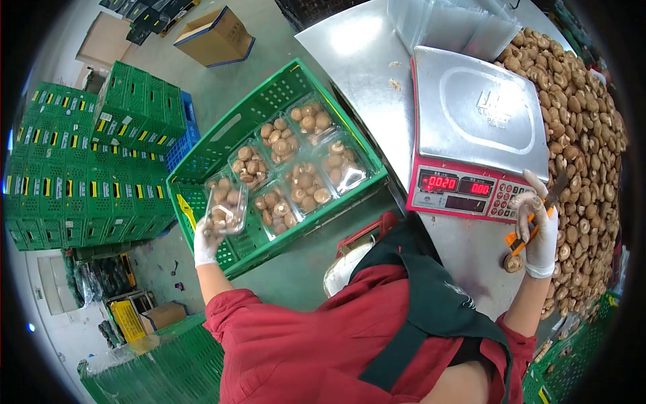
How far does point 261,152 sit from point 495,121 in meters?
0.651

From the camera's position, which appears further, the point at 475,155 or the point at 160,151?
the point at 160,151

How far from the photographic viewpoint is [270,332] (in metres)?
0.216

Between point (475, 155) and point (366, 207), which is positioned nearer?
point (475, 155)

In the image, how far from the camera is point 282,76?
51.5 cm

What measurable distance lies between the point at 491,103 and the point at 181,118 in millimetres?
2102

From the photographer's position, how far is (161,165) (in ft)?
4.983

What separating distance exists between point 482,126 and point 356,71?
0.996 ft

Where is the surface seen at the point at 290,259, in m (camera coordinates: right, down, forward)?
(-0.195, 0.404, 1.318)

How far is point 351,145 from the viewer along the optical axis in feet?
1.999

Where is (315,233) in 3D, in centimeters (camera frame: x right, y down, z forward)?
(-2.6, 22.9, 131.8)

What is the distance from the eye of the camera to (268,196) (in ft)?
2.106

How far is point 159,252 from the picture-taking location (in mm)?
1830

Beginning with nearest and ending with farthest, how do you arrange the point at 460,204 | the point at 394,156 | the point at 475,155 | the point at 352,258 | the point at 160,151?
1. the point at 475,155
2. the point at 460,204
3. the point at 394,156
4. the point at 352,258
5. the point at 160,151

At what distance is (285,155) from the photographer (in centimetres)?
64.4

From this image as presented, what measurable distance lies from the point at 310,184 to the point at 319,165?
65mm

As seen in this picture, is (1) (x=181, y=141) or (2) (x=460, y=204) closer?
(2) (x=460, y=204)

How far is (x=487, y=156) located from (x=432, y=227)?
182 millimetres

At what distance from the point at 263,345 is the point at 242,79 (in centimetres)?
189.6

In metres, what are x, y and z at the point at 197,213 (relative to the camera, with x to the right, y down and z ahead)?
(-0.463, 0.057, 0.683)

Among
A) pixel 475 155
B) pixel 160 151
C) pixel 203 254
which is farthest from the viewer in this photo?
pixel 160 151

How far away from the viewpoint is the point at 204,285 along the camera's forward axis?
39.0cm

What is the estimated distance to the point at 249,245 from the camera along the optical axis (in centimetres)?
73.1
